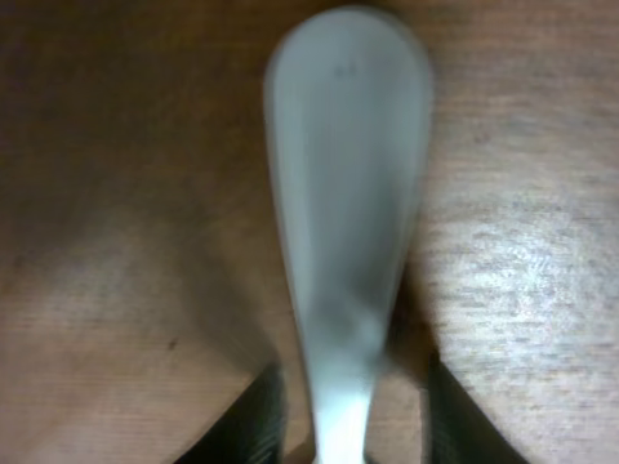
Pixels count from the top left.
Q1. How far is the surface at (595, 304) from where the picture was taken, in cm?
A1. 8.0 centimetres

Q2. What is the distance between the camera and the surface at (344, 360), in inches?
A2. 3.6 inches

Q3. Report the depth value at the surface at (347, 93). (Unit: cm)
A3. 6.0 centimetres

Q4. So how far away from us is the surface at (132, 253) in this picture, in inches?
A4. 3.3 inches

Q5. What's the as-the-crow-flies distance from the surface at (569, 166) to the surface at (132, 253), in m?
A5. 0.081 metres

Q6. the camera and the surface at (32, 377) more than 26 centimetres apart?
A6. no

